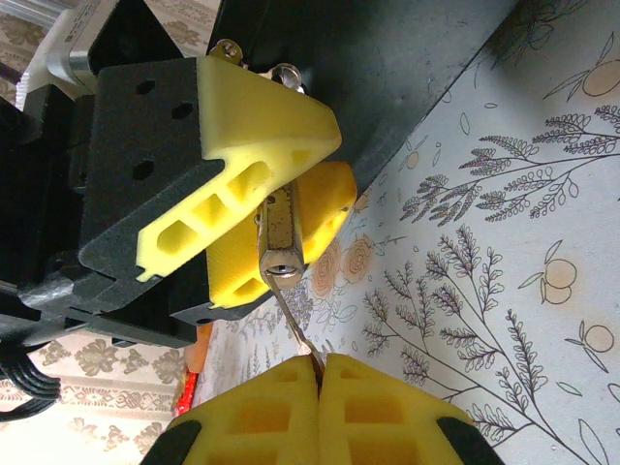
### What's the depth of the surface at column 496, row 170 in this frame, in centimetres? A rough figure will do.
Maybe 14 cm.

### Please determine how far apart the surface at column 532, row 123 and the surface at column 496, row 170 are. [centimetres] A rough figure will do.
2 cm

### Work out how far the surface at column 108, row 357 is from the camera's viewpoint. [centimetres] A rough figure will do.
It's about 71 cm away.

